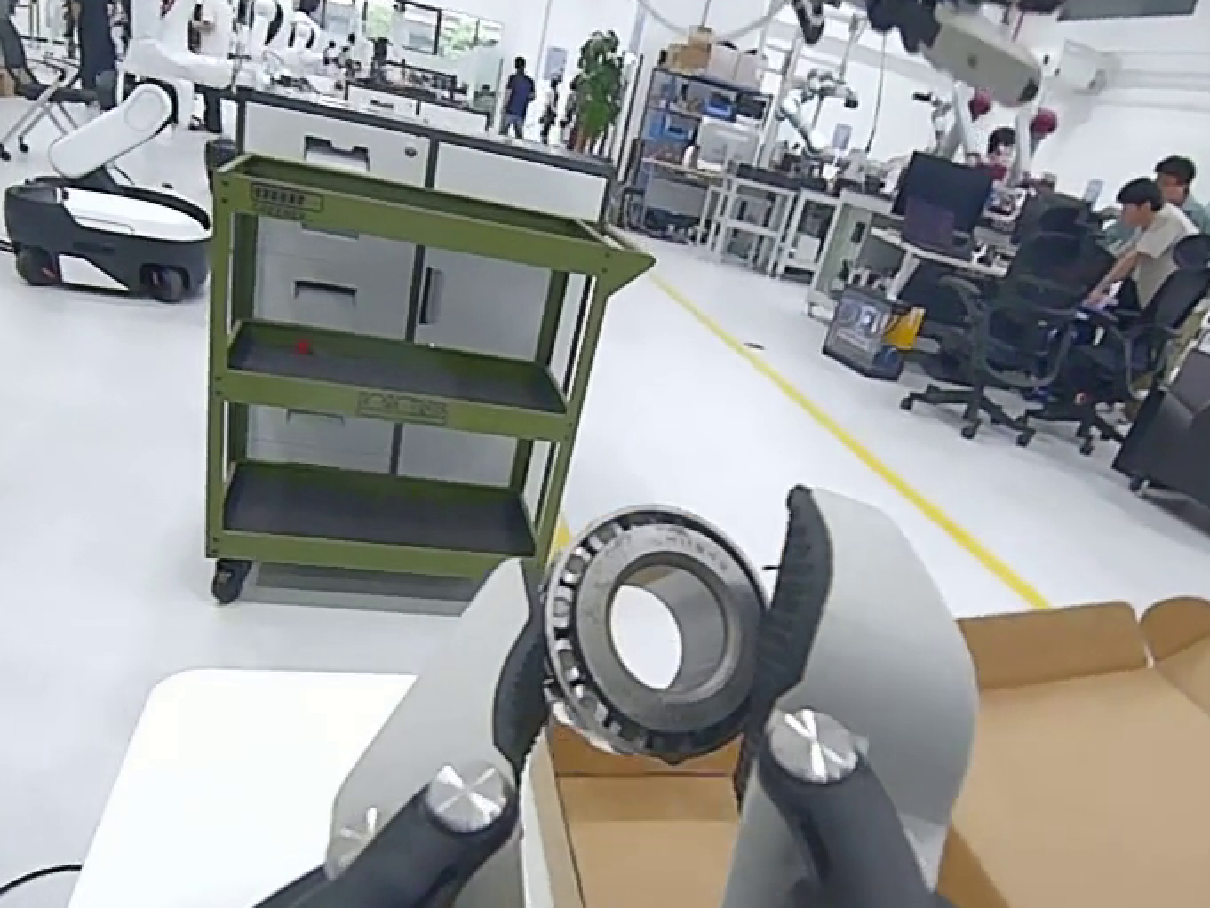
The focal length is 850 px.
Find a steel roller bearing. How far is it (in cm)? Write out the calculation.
Location: (676, 557)
Edge pixels: (633, 752), (666, 511)
Size in the image = √((666 - 633)² + (752 - 511)²) = 243 px
Real size ≈ 3.4 cm
Distance from the camera = focal length × real size / size in the image = 850 × 3.4 / 243 = 11.9 cm
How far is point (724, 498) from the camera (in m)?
2.351
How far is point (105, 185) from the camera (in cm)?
303.2
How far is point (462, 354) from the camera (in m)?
1.711
